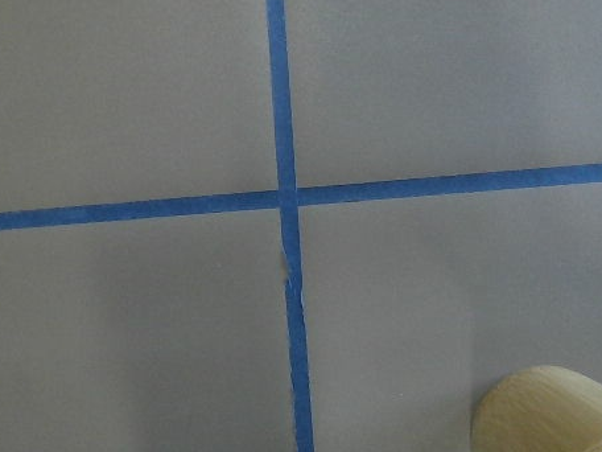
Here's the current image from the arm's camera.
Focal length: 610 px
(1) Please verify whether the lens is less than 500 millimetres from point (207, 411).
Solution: Yes
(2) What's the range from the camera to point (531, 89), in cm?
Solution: About 33.3 centimetres
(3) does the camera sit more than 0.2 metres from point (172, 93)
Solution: Yes
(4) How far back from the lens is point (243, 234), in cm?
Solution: About 34.6 centimetres
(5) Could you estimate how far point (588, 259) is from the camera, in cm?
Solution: About 32.4 centimetres
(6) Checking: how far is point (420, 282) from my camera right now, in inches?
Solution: About 13.1 inches
